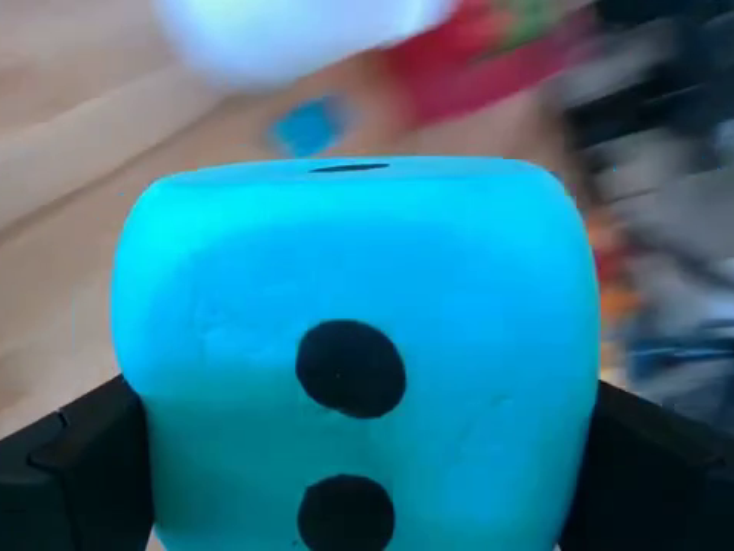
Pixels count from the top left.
Q1. From the camera, how far is the teal die @ (x=352, y=360)?
[A] 7 cm
[B] 2 cm
[C] 4 cm
A1. A

